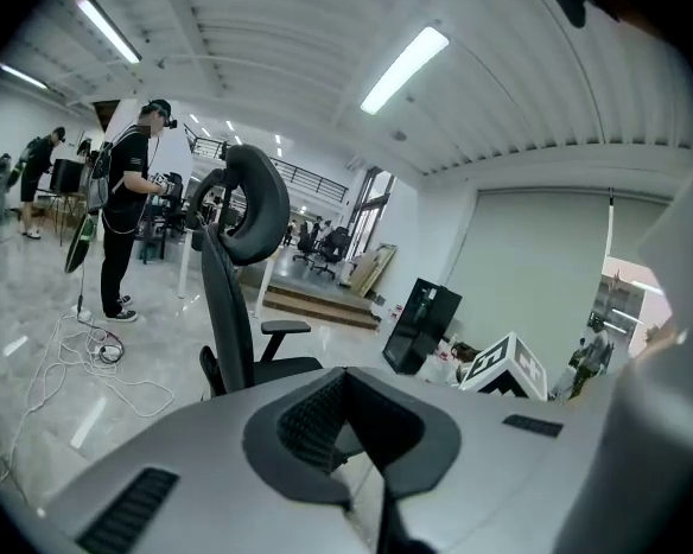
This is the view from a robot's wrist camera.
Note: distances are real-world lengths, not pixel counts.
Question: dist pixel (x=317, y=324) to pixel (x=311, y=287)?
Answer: Around 0.83 m.

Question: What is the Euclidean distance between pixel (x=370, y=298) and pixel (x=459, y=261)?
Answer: Around 1.83 m.

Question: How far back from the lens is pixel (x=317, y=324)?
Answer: Around 2.29 m.

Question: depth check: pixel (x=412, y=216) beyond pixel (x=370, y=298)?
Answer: Nope.

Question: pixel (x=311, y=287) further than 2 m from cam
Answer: Yep.

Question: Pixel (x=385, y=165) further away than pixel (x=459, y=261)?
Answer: Yep.

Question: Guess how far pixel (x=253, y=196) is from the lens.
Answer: Around 0.23 m.

